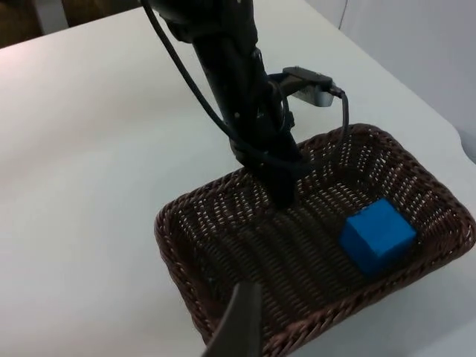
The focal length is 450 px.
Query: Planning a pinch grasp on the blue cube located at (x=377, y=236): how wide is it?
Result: 7 cm
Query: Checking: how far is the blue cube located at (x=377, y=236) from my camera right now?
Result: 47 cm
